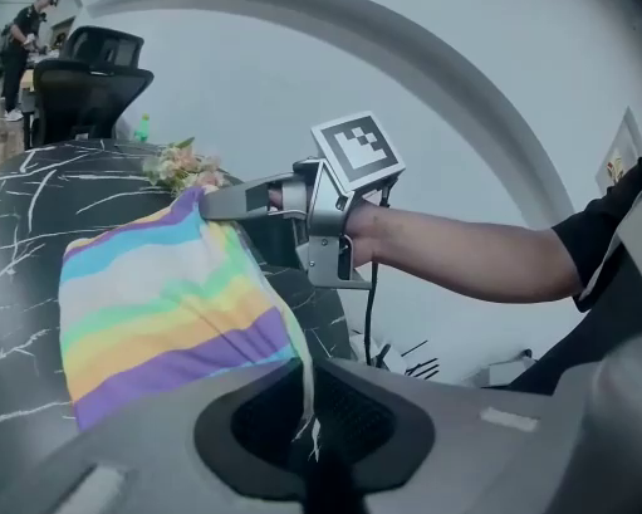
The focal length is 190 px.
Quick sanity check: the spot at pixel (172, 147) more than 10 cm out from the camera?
Yes.
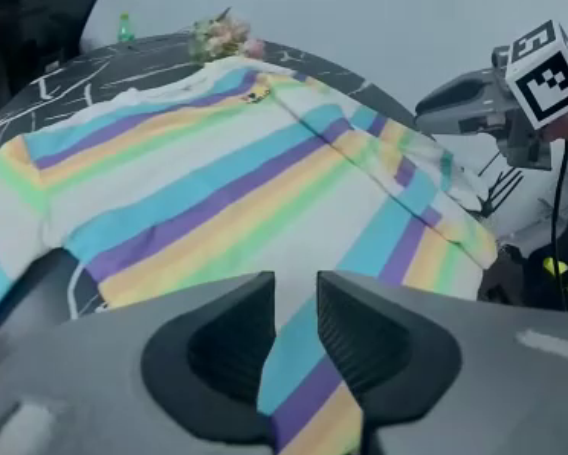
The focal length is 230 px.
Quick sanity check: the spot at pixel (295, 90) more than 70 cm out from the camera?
No.
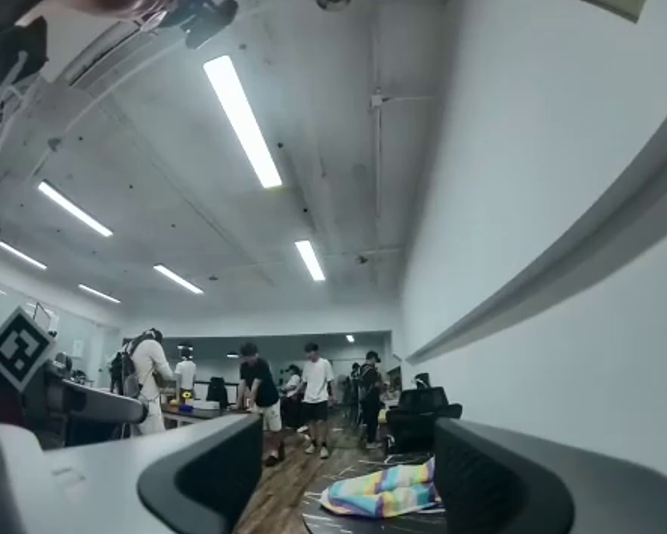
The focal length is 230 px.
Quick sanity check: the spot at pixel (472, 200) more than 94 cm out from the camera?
Yes.
